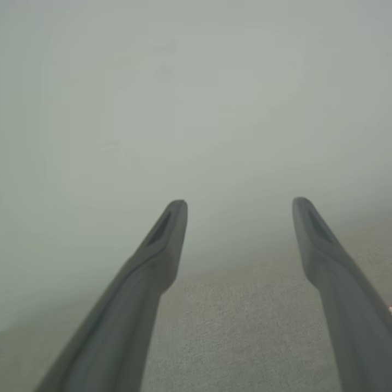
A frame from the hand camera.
[INFO] pixel (83, 292) vs pixel (259, 40) nearer: pixel (259, 40)
[INFO] viewer distance to pixel (334, 107) (centimetres): 44
[INFO] range pixel (83, 292) to the plain pale wall at (231, 109) (centimetres): 44
